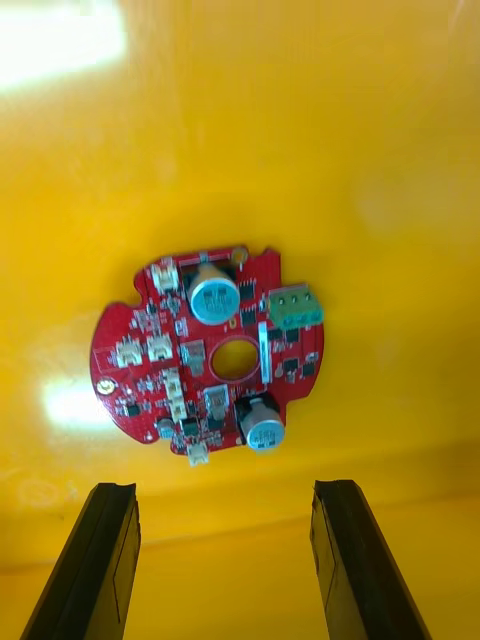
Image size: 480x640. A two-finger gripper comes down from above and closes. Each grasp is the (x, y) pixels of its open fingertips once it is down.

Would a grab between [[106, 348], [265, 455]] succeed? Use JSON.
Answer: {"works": false, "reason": "finger_hits_object"}

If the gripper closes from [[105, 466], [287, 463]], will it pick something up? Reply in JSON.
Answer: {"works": false, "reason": "misses"}

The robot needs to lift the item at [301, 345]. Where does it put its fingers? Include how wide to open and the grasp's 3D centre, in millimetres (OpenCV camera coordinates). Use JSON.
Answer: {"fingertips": [[82, 391], [293, 405]], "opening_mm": 88, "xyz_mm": [-16, 37, 164]}

